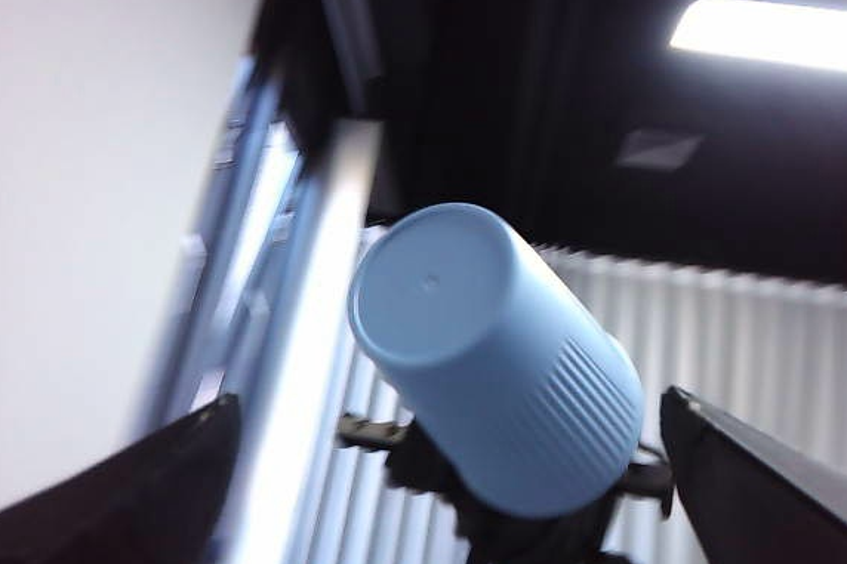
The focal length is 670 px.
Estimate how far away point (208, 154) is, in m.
1.569
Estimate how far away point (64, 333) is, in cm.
113.5
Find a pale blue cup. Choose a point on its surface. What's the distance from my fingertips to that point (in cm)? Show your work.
Where the fingertips would meet: at (450, 412), depth ~ 13.3 cm
Pale blue cup: at (526, 394), depth ~ 17.5 cm
Ahead = object depth - fingertip depth = 17.5 - 13.3 = 4.2 cm
Right of the fingertips ~ 2.0 cm
Down from the fingertips ~ 0.4 cm
Distance = sqrt(ahead**2 + right**2 + down**2) = sqrt(4.2**2 + 2.0**2 + 0.4**2) = 4.7 cm
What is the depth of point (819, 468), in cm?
9.7
